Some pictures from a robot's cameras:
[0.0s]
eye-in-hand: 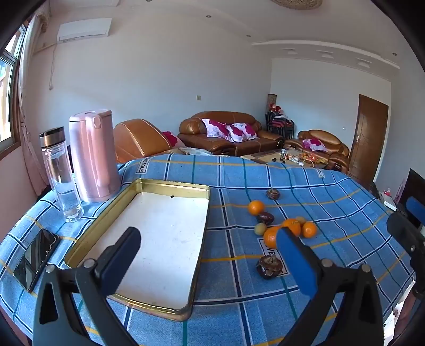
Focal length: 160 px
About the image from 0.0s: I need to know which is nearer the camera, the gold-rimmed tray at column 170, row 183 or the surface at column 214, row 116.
gold-rimmed tray at column 170, row 183
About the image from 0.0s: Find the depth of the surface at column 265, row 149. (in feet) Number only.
9.6
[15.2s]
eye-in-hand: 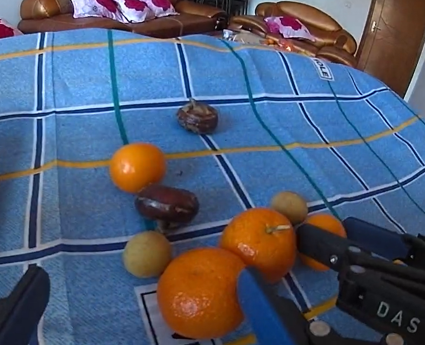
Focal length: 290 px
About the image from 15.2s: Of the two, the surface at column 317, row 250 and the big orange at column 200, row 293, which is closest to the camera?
big orange at column 200, row 293
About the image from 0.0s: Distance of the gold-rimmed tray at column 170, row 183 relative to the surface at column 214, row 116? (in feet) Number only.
9.0
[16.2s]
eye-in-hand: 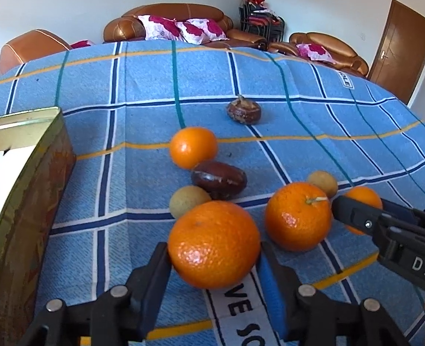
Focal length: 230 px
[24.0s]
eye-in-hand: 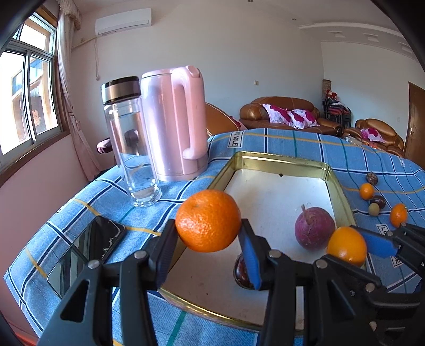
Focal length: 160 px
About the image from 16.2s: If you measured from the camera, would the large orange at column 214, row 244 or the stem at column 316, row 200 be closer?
large orange
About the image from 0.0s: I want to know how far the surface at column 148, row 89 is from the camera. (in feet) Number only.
6.9
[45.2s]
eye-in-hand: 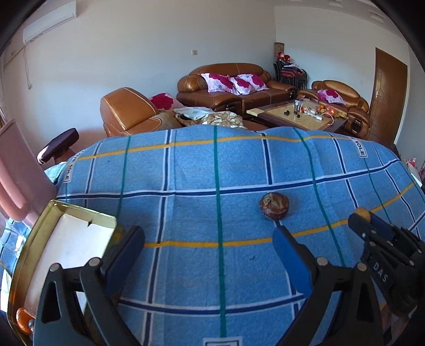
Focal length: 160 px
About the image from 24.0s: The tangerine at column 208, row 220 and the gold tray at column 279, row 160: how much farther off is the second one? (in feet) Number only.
0.7
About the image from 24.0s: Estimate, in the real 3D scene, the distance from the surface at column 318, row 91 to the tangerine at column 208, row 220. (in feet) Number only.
15.4
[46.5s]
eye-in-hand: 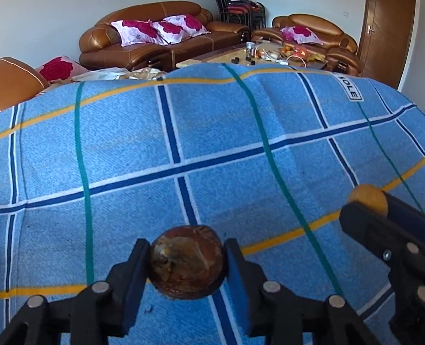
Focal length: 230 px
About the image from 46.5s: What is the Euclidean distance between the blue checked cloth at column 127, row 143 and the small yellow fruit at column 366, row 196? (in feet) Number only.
0.6
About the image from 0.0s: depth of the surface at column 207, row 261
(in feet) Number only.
0.8
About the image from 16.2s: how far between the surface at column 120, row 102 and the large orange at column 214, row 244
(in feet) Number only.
0.7
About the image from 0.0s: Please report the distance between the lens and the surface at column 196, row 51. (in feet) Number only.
7.4
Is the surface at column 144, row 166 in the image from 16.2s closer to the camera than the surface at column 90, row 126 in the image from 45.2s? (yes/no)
Yes
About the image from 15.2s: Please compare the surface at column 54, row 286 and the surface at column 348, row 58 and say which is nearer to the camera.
surface at column 54, row 286
